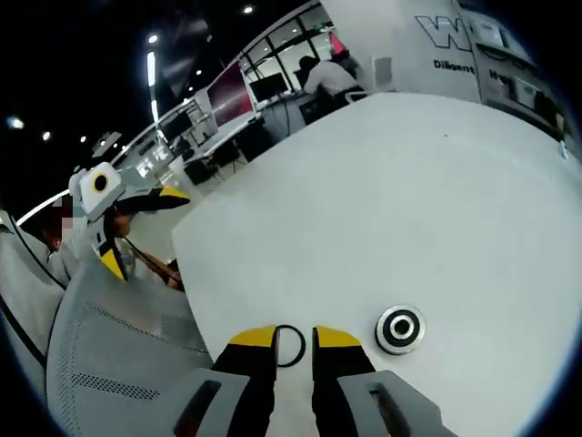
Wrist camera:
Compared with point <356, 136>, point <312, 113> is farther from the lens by 1.419m.
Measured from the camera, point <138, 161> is 3.832m away.
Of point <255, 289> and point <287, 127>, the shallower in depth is point <255, 289>.
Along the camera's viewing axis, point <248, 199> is 0.391m out.
